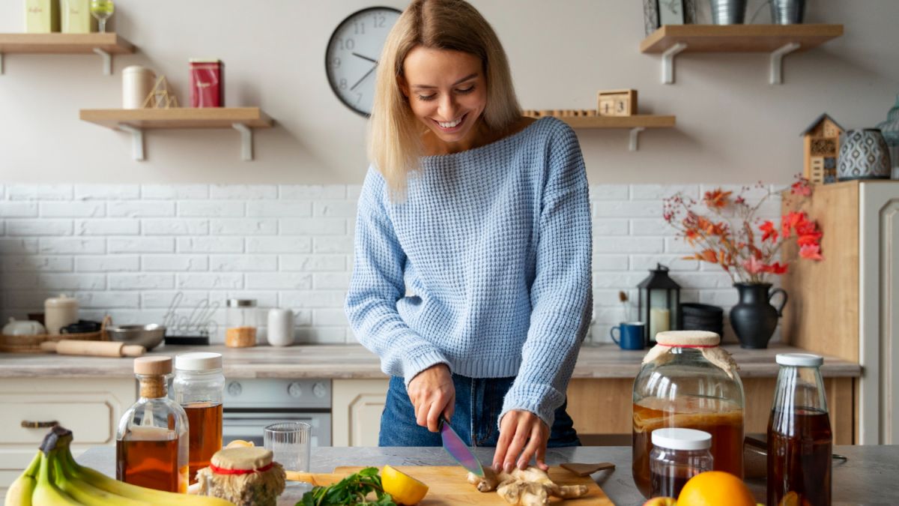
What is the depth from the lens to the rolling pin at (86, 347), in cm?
307.0
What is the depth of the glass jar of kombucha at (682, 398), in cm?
124.0
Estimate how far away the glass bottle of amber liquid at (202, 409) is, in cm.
129.7
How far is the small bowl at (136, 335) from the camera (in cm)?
320.7
